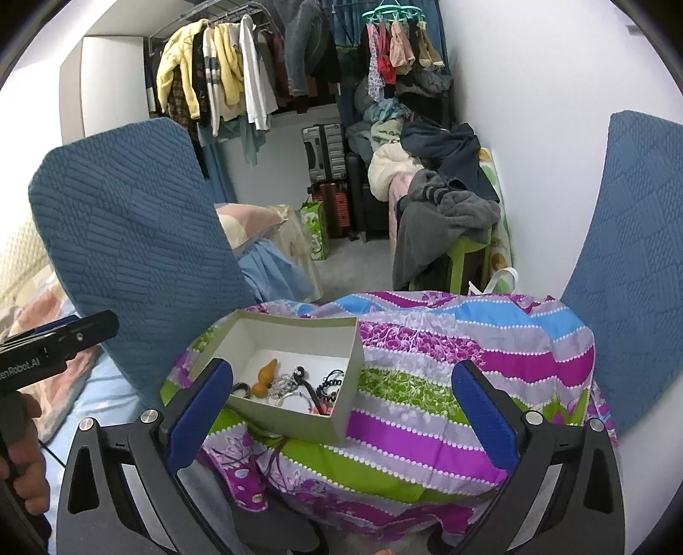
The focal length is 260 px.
Work out how far the surface at (x=432, y=163) is from the surface at (x=470, y=465). Report lengths in metres.
=> 1.170m.
Work out how far the surface at (x=291, y=171) is from the surface at (x=159, y=426). Report lengths in metres.
=> 2.464m.
Work out how far the surface at (x=221, y=458) is from the surface at (x=398, y=301). Report lengths in metres.
=> 0.534m.
the depth at the surface at (x=470, y=465), in metres?
=> 0.268m.
